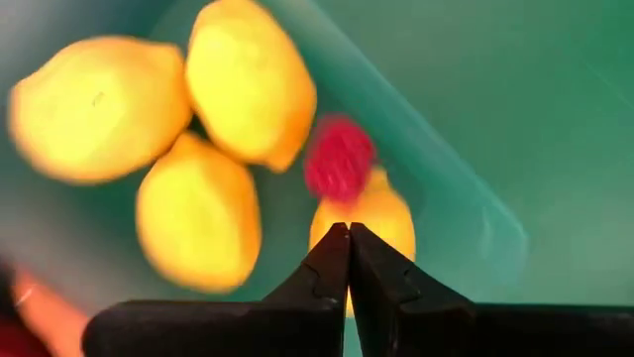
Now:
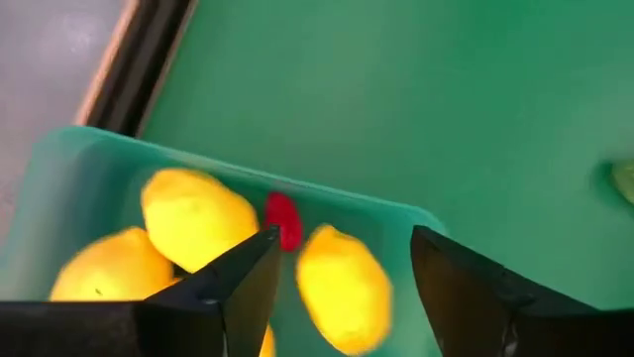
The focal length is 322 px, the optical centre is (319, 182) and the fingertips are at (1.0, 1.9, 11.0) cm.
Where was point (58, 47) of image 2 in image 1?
out of view
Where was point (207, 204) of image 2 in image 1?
[273, 67]
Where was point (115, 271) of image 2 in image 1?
[130, 83]
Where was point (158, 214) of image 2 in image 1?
[209, 48]
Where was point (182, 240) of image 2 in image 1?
[224, 96]
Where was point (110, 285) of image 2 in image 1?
[119, 97]
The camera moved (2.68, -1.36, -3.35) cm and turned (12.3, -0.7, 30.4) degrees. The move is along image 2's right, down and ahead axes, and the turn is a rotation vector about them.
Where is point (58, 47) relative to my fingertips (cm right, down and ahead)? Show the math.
Same point in image 1: out of view, so can't triangulate
Estimated depth ~ 20.1 cm
Right of the camera ~ -16.5 cm
Down from the camera ~ -8.6 cm
Offset = (right, down, depth) - fingertips = (-16.5, -8.6, 20.1) - (1.0, 1.9, 11.0) = (-17.5, -10.5, 9.1) cm
Is that point where the fingertips would close? no
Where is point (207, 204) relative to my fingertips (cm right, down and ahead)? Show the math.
Same point in image 1: (273, 67)
Lens distortion: small
With the camera's turn undone = (273, 67) rotated by (-12.3, 0.7, -30.4) degrees = (247, 173)
Shift in x = 247 - 207 = 40 px
Pixels from centre = 247 - 319 = -72 px
Depth = (focal length * move right - pixels from centre * move ahead) / shift = (322 * 2.68 - (-72) * (-3.35)) / 40 = (862.96 - 241.2) / 40 = 621.76 / 40 = 15.5 cm
Right of the camera = (x - centre x) * depth / focal length = (207 - 319) * 15.5 / 322 = -5.4 cm
Down from the camera = (y - centre y) * depth / focal length = (204 - 182) * 15.5 / 322 = 1.1 cm
Offset = (right, down, depth) - fingertips = (-5.4, 1.1, 15.5) - (1.0, 1.9, 11.0) = (-6.4, -0.8, 4.5) cm
Is that point where the fingertips would close? no
